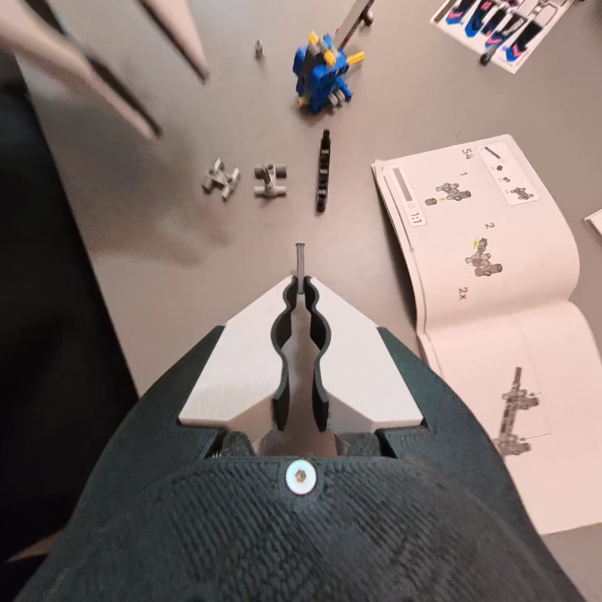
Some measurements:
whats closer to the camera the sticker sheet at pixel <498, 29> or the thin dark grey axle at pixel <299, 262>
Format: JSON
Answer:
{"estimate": "thin dark grey axle"}
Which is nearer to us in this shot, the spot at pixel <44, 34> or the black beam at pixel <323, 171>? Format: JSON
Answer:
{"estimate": "spot at pixel <44, 34>"}
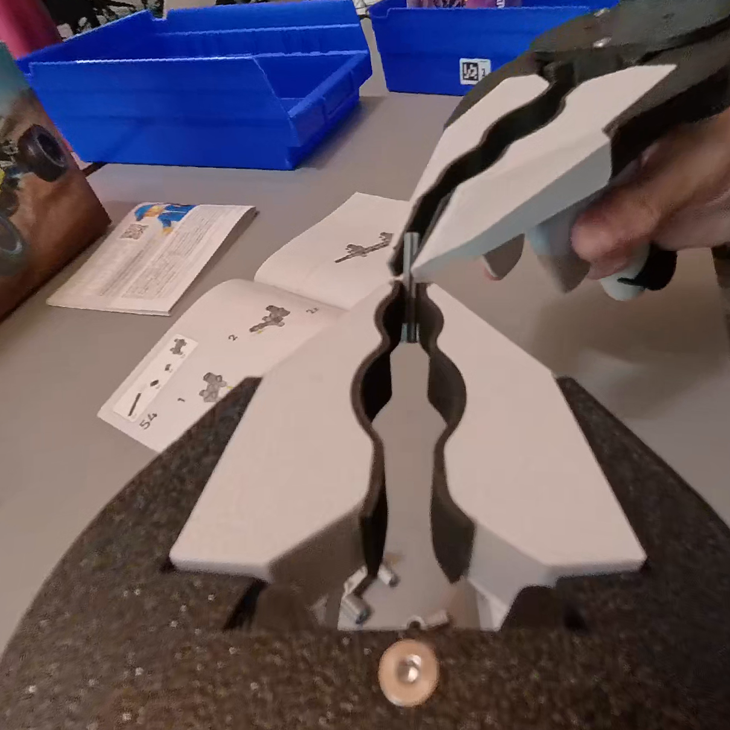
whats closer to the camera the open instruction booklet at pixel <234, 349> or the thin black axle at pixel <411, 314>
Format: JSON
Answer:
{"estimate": "thin black axle"}
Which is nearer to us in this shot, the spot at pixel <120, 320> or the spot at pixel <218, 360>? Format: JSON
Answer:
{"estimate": "spot at pixel <218, 360>"}
